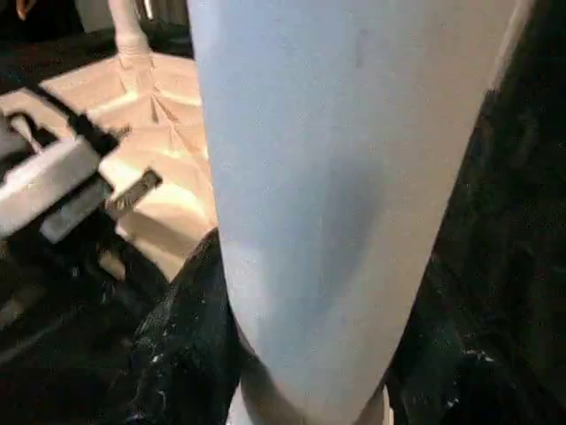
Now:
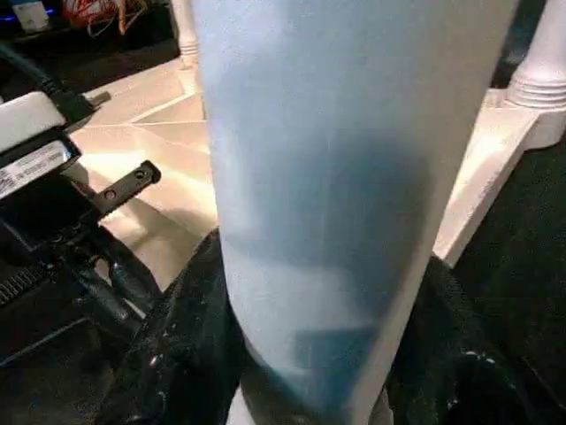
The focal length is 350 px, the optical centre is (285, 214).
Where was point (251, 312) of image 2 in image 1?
on the gripper
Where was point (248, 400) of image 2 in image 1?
on the gripper
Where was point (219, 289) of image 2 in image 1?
on the gripper
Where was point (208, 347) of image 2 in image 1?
on the gripper
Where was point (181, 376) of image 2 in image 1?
on the gripper
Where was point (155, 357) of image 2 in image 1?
on the gripper
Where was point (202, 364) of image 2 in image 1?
on the gripper
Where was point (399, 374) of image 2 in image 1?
on the gripper
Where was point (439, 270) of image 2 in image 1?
on the gripper
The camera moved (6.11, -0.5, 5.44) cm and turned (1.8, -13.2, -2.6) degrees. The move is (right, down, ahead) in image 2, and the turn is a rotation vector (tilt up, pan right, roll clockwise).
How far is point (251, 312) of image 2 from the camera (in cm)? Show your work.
Match in image 1: it moves with the camera, so can't triangulate
Depth by eye ≈ 6.7 cm
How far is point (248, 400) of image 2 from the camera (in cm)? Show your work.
Match in image 1: it moves with the camera, so can't triangulate
Depth by eye ≈ 8.3 cm
